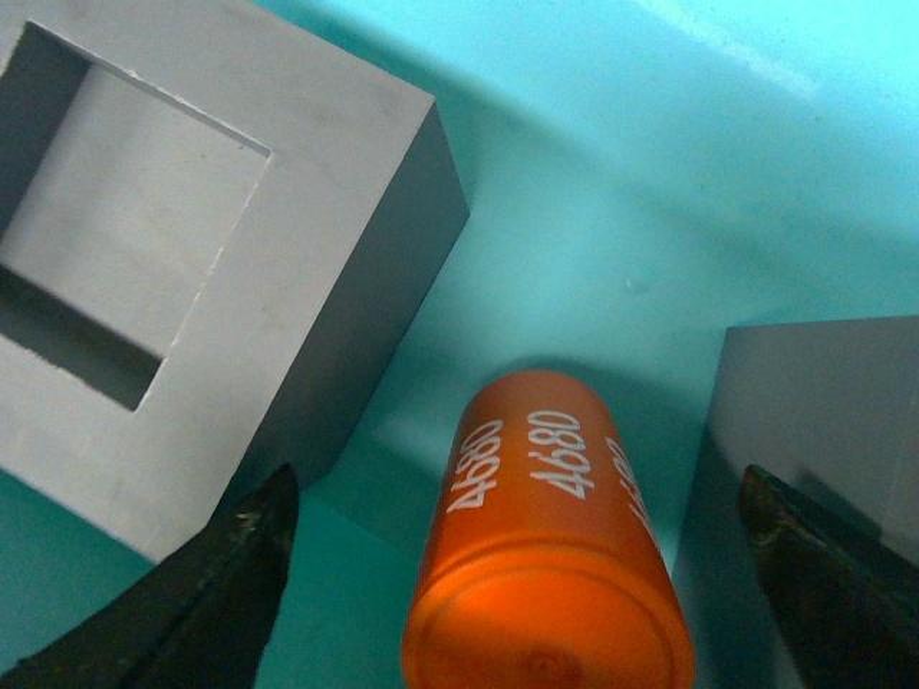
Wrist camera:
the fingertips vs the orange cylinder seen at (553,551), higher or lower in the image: Higher.
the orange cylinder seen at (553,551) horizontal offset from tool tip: Right 0.2 inches.
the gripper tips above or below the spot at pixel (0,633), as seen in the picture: Above.
